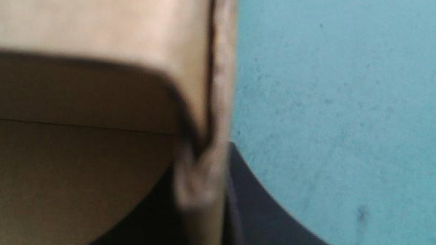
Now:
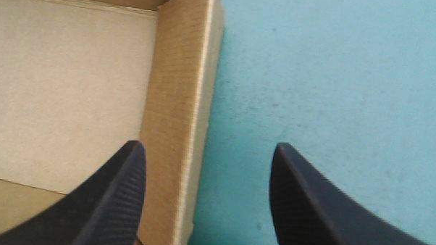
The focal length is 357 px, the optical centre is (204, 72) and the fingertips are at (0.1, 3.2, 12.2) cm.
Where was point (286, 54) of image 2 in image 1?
[337, 48]
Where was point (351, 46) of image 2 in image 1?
[415, 41]
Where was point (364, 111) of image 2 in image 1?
out of view
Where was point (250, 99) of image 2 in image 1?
[296, 95]
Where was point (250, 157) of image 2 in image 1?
[299, 162]
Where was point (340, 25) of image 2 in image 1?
[398, 22]
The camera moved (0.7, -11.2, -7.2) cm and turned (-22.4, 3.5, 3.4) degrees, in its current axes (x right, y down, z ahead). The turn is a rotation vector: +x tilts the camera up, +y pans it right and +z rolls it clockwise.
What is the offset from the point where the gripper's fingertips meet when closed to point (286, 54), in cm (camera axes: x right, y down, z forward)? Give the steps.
Same point in image 1: (337, 48)
Lens distortion: small
With the camera's turn undone = (337, 48) rotated by (22.4, -3.5, -3.4) degrees = (320, -110)
Parallax in y = -110 - 54 = -164 px
Pixels from centre = -110 - 72 = -182 px
Depth = (focal length * move down - pixels from centre * move ahead) / parallax = (357 * (-11.2) - (-182) * (-7.2)) / (-164) = (-3998.4 - 1310.4) / (-164) = -5308.8 / (-164) = 32.4 cm
Right of the camera = (x - centre x) * depth / focal length = (286 - 204) * 32.4 / 357 = 7.4 cm
Down from the camera = (y - centre y) * depth / focal length = (54 - 72) * 32.4 / 357 = -1.6 cm
Offset = (right, down, depth) - fingertips = (7.4, -1.6, 32.4) - (0.1, 3.2, 12.2) = (7.3, -4.8, 20.2) cm
Would closing now pinch that exact spot? no
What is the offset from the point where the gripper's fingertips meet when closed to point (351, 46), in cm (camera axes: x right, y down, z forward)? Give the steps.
Same point in image 1: (415, 41)
Lens distortion: small
With the camera's turn undone = (415, 41) rotated by (22.4, -3.5, -3.4) degrees = (404, -122)
Parallax in y = -122 - 46 = -168 px
Pixels from centre = -122 - 72 = -194 px
Depth = (focal length * move down - pixels from centre * move ahead) / parallax = (357 * (-11.2) - (-194) * (-7.2)) / (-168) = (-3998.4 - 1396.8) / (-168) = -5395.2 / (-168) = 32.1 cm
Right of the camera = (x - centre x) * depth / focal length = (351 - 204) * 32.1 / 357 = 13.2 cm
Down from the camera = (y - centre y) * depth / focal length = (46 - 72) * 32.1 / 357 = -2.3 cm
Offset = (right, down, depth) - fingertips = (13.2, -2.3, 32.1) - (0.1, 3.2, 12.2) = (13.1, -5.5, 19.9) cm
Would closing now pinch that exact spot? no
